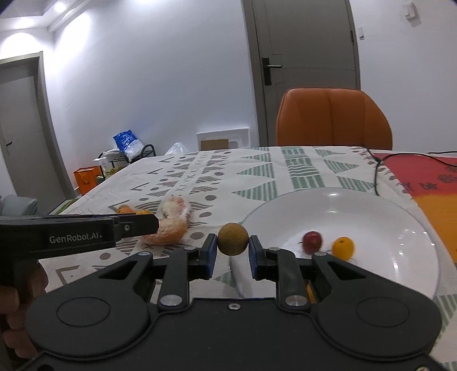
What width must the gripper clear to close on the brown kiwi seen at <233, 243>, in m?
0.019
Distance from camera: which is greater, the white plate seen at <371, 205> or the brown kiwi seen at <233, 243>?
white plate
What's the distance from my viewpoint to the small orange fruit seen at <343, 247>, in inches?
7.0
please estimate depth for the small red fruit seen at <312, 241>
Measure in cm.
19.7
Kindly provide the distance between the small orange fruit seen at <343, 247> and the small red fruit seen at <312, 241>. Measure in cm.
3.3
